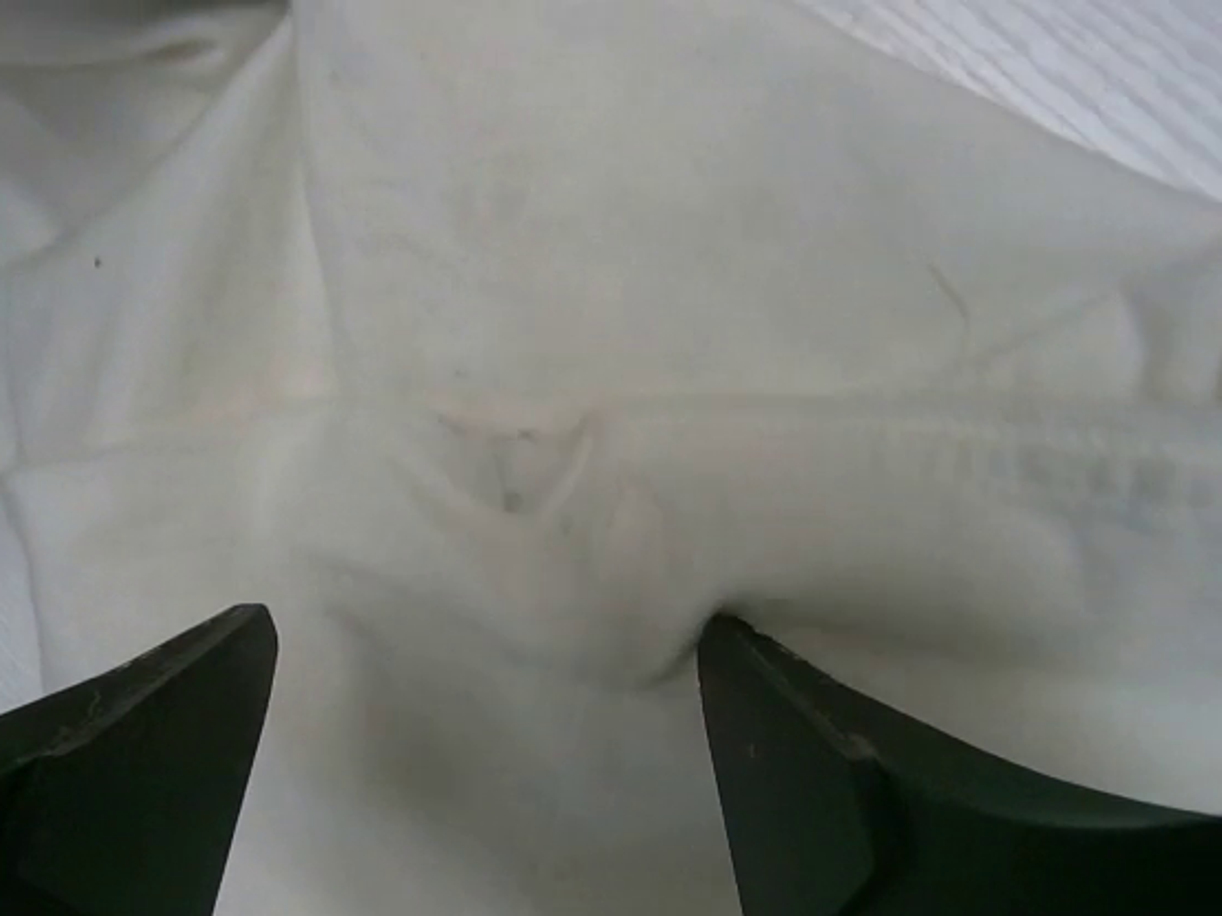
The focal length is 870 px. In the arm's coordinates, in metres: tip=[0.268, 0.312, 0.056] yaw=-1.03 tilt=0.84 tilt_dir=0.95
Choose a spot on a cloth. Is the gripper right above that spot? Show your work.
Cloth: pixel (562, 331)
Where the gripper would land: (555, 601)
Offset right in the picture ≈ 0.000 m
Offset up in the picture ≈ 0.055 m
Picture right, in the arm's axes = (cos(yaw), sin(yaw)) = (cos(-1.03), sin(-1.03)) = (0.515, -0.857)
Picture up, in the arm's axes = (-sin(yaw), cos(yaw)) = (0.857, 0.515)
Move = offset right × picture right + offset up × picture up = 0.000 × (0.515, -0.857) + 0.055 × (0.857, 0.515) = (0.047, 0.028) m
New position = tip + move = (0.268, 0.312) + (0.047, 0.028) = (0.315, 0.340) m
Distance to move = √(0.047² + 0.028²) = 0.055 m
Lined up (within 0.02 m)? 0.055 ≥ 0.02, so no
